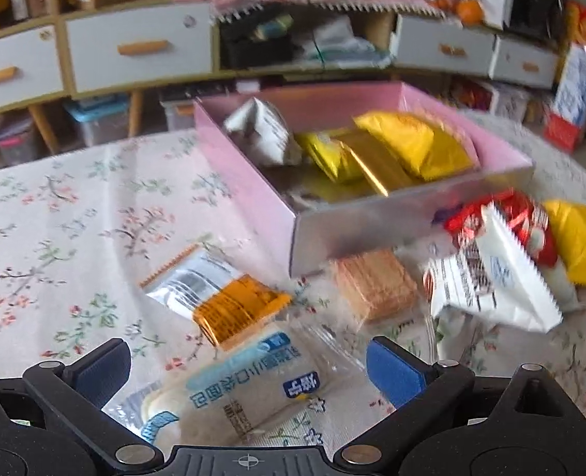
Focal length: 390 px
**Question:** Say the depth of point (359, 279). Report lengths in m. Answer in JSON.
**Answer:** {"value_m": 0.212}

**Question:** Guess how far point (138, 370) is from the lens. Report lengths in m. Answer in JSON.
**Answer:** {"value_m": 0.176}

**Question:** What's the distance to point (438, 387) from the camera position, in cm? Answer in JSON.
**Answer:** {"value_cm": 8.5}

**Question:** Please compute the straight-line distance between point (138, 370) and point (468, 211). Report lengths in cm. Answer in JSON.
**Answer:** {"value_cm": 23.0}

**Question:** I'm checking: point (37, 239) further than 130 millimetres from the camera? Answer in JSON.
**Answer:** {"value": true}

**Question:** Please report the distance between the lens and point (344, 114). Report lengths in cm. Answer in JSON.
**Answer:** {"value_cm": 40.9}

